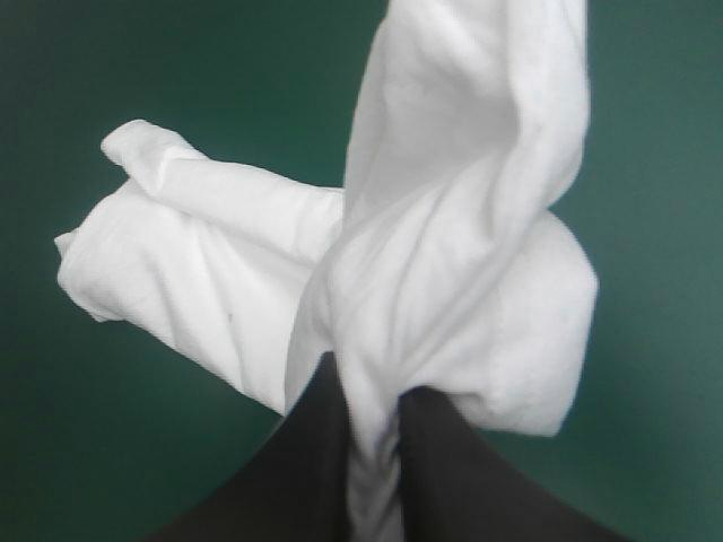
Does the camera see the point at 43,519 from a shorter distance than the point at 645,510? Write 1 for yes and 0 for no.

0

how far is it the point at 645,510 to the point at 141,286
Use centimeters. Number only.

30.7

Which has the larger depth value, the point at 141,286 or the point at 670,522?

point at 141,286

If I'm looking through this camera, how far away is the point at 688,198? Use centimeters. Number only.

27.0

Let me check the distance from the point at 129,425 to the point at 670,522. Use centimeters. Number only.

31.5

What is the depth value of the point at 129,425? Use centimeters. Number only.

37.3

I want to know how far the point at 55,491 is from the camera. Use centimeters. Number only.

38.3

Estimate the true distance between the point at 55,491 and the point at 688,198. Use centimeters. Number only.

42.7

